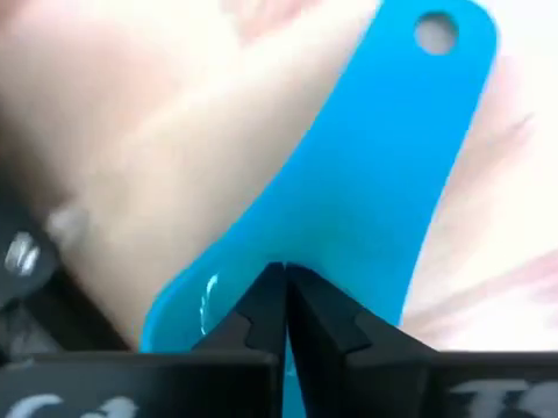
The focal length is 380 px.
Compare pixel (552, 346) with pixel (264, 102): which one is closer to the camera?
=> pixel (264, 102)
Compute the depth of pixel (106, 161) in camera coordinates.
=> 12.0 cm
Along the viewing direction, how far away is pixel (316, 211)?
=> 10.7 cm
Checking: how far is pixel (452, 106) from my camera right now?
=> 9.9 cm
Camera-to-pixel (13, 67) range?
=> 11.0 cm
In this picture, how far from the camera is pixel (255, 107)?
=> 10.9 cm
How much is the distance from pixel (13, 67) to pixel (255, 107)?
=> 7.7 cm
